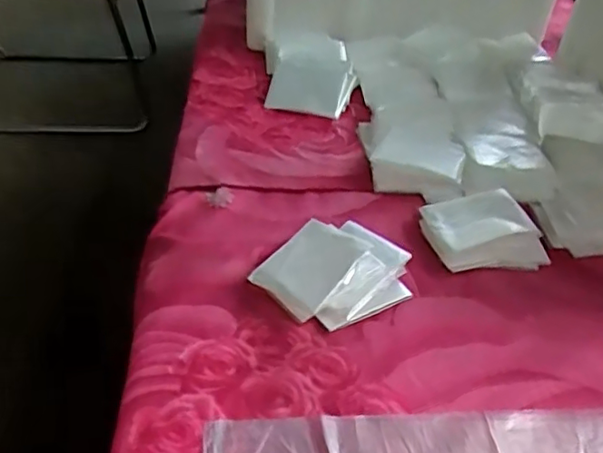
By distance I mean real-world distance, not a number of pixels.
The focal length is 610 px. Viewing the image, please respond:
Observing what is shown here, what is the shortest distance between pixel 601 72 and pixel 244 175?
41.9 centimetres

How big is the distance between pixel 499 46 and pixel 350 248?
0.39 m

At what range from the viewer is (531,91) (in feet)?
2.10

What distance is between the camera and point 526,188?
56.4cm

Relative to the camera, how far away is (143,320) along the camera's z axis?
1.499 ft

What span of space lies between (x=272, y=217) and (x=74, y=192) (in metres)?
1.29

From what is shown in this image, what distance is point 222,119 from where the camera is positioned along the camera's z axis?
655mm

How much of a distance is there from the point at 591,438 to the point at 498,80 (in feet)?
1.37

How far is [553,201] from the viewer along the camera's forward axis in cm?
55.6

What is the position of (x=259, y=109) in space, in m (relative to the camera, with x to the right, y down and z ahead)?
(-0.047, -0.130, 0.674)

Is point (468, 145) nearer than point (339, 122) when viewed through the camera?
Yes

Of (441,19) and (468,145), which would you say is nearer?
(468,145)

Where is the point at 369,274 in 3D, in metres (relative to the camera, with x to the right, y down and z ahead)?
(0.053, 0.038, 0.470)

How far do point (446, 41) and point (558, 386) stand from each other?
435 millimetres

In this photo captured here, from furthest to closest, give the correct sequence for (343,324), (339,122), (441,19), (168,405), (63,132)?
(63,132), (441,19), (339,122), (343,324), (168,405)

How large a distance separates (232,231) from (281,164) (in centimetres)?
11.0

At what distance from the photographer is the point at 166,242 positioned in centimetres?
51.5

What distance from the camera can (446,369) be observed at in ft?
1.42

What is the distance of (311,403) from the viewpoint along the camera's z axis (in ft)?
1.34

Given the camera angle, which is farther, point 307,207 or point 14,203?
point 14,203

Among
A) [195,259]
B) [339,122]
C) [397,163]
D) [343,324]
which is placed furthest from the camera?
[339,122]

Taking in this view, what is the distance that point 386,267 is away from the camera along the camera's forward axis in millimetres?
479

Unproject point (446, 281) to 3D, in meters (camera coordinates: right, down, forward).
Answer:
(0.119, 0.045, 0.493)
